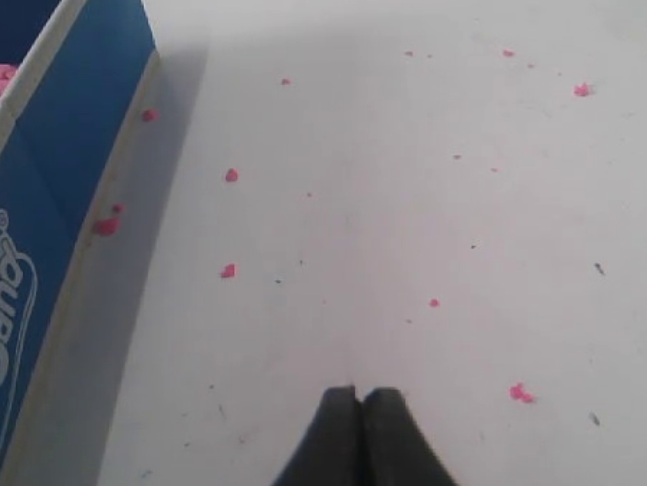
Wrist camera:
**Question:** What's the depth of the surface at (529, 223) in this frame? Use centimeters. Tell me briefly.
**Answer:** The distance from the camera to the surface at (529, 223) is 32.6 centimeters.

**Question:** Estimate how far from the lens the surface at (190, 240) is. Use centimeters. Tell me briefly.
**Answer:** The distance from the camera to the surface at (190, 240) is 35.0 centimeters.

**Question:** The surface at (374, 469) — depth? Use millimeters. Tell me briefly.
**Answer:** The camera sees the surface at (374, 469) at a depth of 89 millimeters.

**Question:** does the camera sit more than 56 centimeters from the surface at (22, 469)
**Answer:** Nope

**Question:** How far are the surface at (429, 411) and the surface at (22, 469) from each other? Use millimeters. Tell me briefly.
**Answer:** The surface at (22, 469) lies at a distance from the surface at (429, 411) of about 155 millimeters.

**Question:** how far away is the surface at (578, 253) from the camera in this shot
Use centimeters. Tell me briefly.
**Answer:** From where the picture was taken, the surface at (578, 253) is about 30.9 centimeters away.

